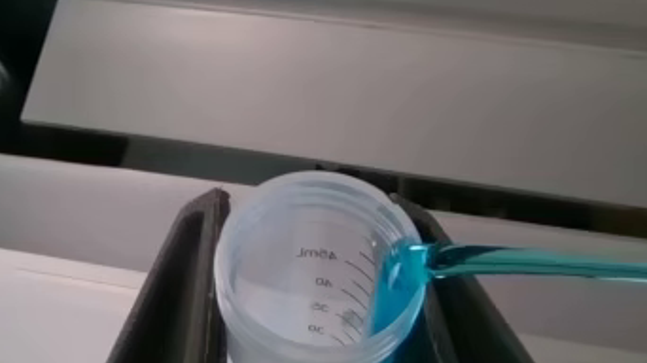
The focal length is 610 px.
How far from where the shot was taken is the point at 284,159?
5.364 ft

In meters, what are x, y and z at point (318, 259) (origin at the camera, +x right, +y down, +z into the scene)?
(-0.001, 0.014, 0.107)

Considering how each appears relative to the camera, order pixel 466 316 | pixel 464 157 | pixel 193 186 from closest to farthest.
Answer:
1. pixel 466 316
2. pixel 193 186
3. pixel 464 157

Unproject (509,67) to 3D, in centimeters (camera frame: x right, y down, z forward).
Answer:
(46.6, -28.6, 166.4)

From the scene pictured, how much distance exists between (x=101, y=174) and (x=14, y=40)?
1.804 metres

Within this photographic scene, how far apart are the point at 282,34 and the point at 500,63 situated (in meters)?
0.566

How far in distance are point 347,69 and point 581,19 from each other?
2.888 ft

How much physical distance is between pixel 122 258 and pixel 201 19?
2.618 feet

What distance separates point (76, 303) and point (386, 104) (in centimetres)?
98.3

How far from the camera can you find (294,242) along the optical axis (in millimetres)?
106

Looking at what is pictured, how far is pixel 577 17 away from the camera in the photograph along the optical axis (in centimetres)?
209.3

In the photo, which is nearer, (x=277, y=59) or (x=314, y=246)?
(x=314, y=246)

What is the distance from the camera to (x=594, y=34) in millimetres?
1862

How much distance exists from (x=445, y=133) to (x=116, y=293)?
988 millimetres

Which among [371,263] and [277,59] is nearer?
[371,263]

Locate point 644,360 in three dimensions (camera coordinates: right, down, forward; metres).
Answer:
(0.430, 0.244, 0.867)

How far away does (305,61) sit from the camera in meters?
1.667

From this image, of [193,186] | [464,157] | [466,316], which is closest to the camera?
[466,316]

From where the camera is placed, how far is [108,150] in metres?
1.755

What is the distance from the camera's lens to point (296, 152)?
5.229ft

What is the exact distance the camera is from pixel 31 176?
116.6 centimetres

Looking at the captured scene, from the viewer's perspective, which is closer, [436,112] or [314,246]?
[314,246]

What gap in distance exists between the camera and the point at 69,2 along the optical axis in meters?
1.724
